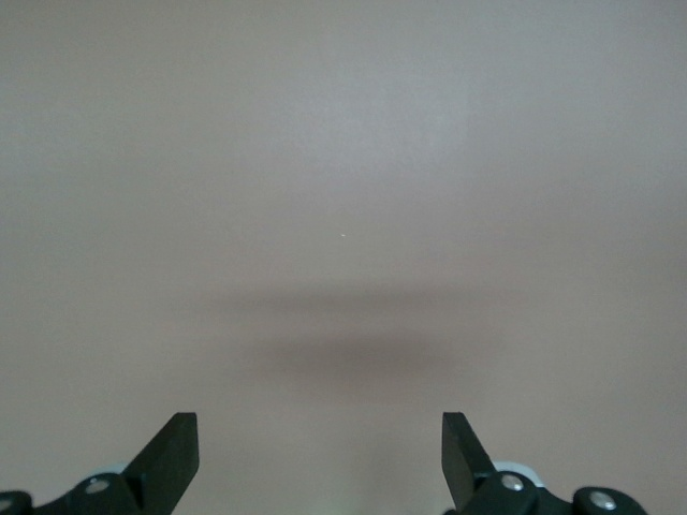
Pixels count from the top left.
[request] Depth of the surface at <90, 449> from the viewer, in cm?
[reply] 64.5 centimeters
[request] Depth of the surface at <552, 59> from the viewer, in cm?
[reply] 53.3 centimeters
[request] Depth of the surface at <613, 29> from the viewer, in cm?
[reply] 52.5 centimeters
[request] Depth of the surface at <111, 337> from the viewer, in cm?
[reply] 61.3 centimeters
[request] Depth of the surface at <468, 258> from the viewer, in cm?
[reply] 57.9 centimeters
